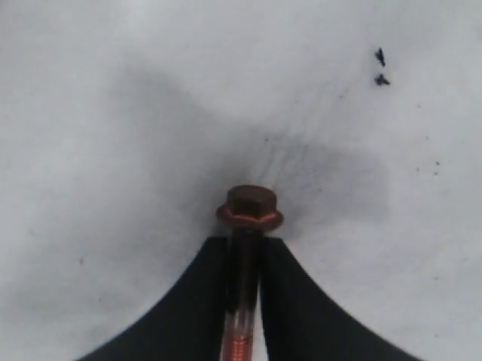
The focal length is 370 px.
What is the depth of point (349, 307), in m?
0.139
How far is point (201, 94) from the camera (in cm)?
11.7
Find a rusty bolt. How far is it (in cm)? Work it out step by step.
Location: (250, 206)
Edges: (224, 204), (277, 210)
Size in pixels = √((277 - 224)² + (210 - 204)²) = 53 px
True size ≈ 1.6 cm
Depth = focal length × true size / size in pixels = 370 × 1.6 / 53 = 11.2 cm
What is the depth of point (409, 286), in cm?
14.1
